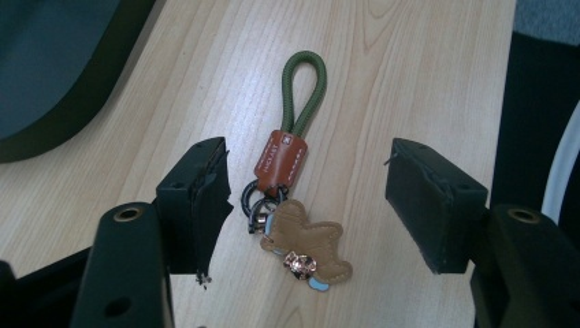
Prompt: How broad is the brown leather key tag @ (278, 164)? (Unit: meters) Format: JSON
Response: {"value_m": 0.024}

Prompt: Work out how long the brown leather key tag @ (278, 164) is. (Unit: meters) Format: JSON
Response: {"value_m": 0.039}

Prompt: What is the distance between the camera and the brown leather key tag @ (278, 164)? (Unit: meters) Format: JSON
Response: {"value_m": 0.185}

